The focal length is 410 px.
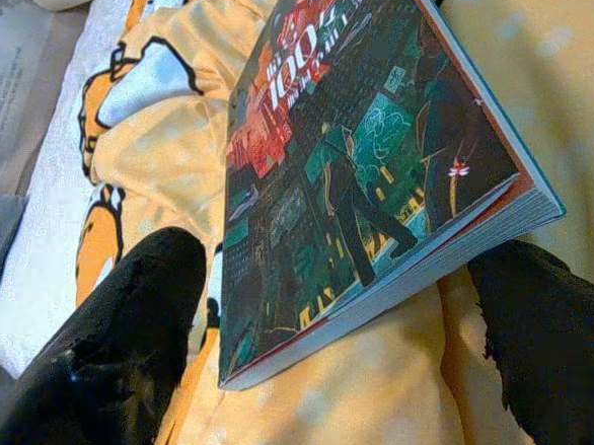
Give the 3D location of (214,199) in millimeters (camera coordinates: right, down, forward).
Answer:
(-53, -15, 263)

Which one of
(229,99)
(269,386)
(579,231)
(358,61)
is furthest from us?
(229,99)

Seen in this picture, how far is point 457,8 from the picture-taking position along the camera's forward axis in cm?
14.4

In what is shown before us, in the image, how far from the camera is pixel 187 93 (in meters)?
0.314

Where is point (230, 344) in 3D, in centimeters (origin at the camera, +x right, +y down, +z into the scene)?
(-2.8, 5.1, 17.3)

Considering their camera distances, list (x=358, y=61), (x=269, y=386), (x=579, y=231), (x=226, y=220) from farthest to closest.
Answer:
(x=226, y=220)
(x=269, y=386)
(x=358, y=61)
(x=579, y=231)

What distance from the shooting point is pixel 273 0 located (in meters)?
0.269

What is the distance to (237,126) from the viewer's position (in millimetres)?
241

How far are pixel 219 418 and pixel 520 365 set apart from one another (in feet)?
0.468

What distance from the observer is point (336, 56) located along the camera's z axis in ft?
0.486

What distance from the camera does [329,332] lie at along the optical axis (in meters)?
0.131

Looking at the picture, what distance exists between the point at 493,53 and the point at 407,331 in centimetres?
9.1

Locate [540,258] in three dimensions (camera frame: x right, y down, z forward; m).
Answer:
(0.049, 0.007, 0.081)

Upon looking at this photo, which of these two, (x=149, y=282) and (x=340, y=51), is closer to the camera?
(x=149, y=282)

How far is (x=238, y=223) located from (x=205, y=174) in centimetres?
8.8

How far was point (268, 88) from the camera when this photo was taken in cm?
20.8

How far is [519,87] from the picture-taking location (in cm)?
11.5

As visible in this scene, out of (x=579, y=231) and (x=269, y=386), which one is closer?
(x=579, y=231)

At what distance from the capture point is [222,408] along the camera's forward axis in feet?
0.601

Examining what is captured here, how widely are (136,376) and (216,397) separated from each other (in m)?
0.133

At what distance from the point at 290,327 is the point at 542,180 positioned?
8.7cm

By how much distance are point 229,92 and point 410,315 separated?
8.49 inches

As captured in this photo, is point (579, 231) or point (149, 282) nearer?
point (149, 282)
